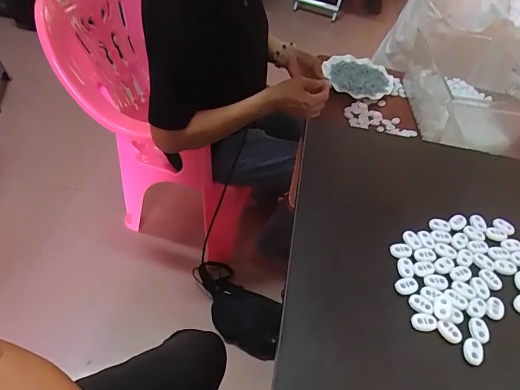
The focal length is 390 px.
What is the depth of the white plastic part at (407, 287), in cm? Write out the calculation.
Opposite edges: (394, 286), (418, 286)
Physical size ≈ 2.3 cm
Size in pixels = 418 - 394 = 24 px
Depth = focal length · physical size / size in pixels = 390 · 2.3 / 24 = 37.4 cm
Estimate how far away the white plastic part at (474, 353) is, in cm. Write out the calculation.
Opposite edges: (473, 338), (473, 365)
Physical size ≈ 2.4 cm
Size in pixels = 365 - 338 = 27 px
Depth = focal length · physical size / size in pixels = 390 · 2.4 / 27 = 34.7 cm
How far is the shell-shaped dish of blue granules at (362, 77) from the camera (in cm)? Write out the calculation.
Opposite edges: (322, 63), (392, 91)
Physical size ≈ 18.8 cm
Size in pixels = √((392 - 322)² + (91 - 63)²) = 75 px
Depth = focal length · physical size / size in pixels = 390 · 18.8 / 75 = 97.8 cm
